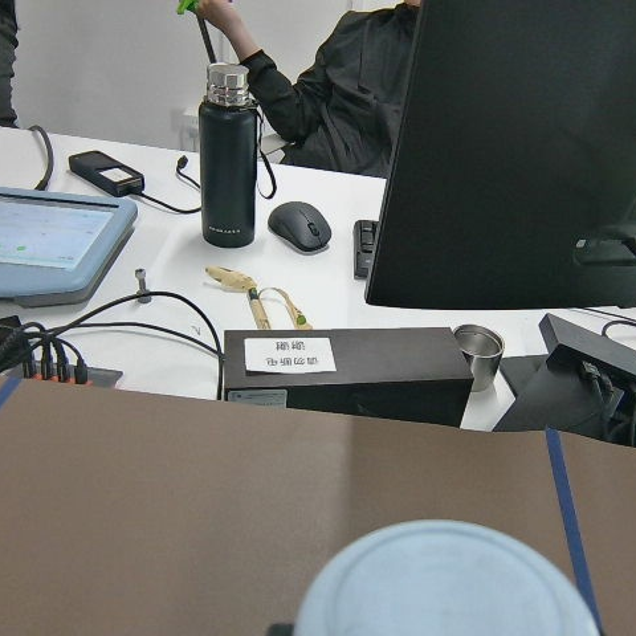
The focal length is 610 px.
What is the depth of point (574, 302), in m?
0.57
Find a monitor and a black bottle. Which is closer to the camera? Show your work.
Monitor: at (569, 126), depth ≈ 44.4 cm
Black bottle: at (227, 109), depth ≈ 72.5 cm
Compare the depths: 44.4 < 72.5
Closer: monitor
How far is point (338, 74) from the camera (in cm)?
135.7
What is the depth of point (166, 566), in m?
0.34
